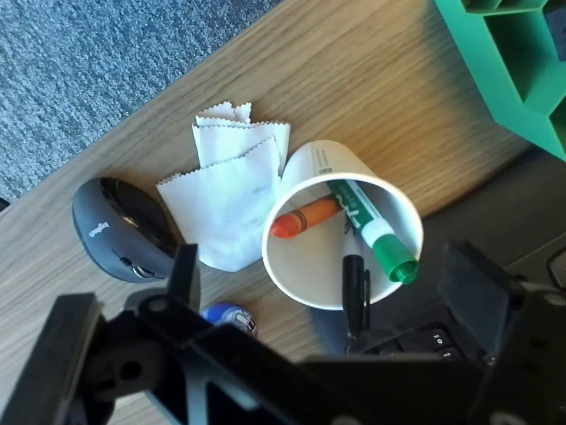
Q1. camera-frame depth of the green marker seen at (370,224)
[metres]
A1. 0.271

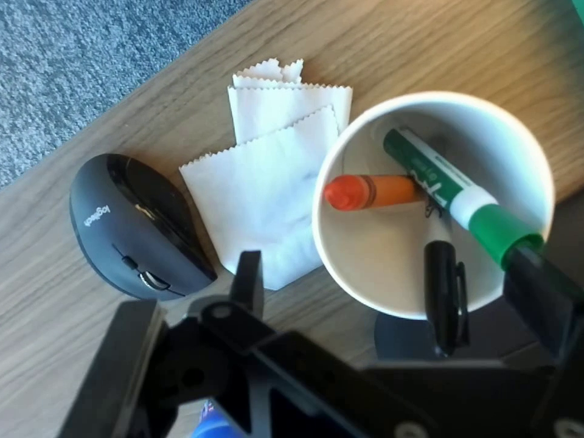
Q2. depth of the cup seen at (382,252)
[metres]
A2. 0.217

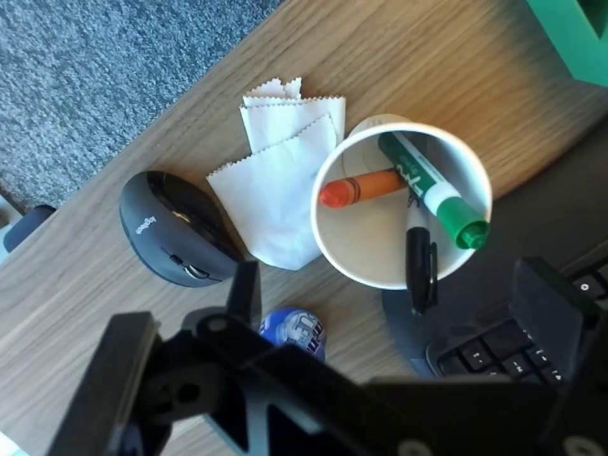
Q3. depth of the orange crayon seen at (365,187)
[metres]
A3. 0.254

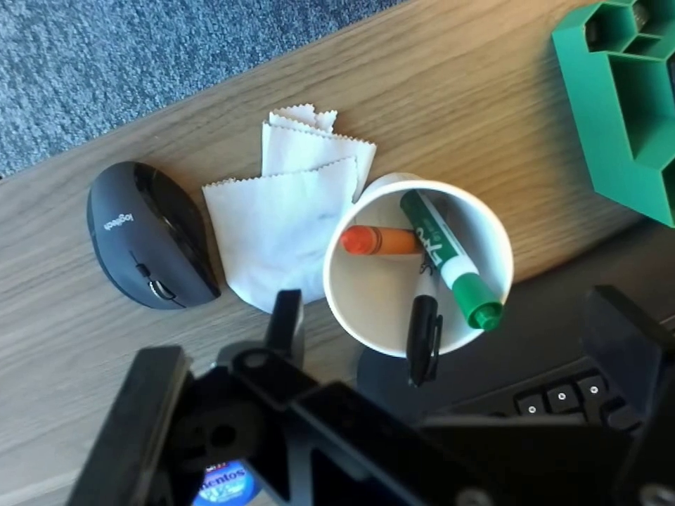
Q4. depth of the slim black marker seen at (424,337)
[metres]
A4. 0.254

